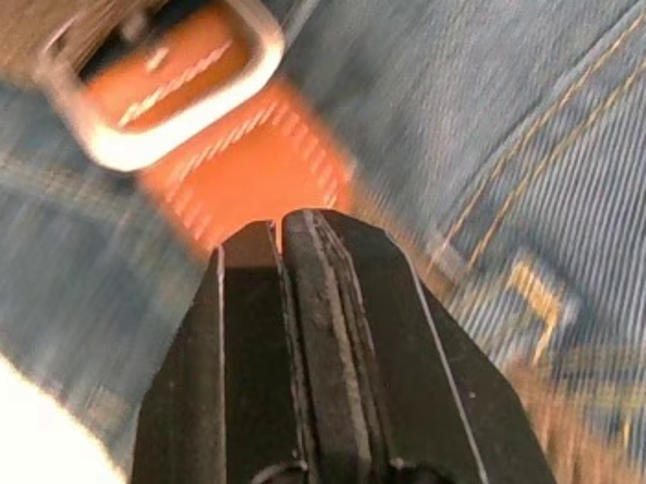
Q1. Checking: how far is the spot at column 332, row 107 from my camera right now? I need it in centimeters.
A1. 14.5 centimeters

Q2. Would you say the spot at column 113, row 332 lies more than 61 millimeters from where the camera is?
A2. Yep

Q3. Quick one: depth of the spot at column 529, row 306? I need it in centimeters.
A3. 13.3 centimeters

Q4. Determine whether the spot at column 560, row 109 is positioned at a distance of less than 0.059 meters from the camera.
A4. Nope

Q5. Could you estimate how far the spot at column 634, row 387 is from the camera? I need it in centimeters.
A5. 12.7 centimeters

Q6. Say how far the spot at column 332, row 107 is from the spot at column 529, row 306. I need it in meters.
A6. 0.053 meters

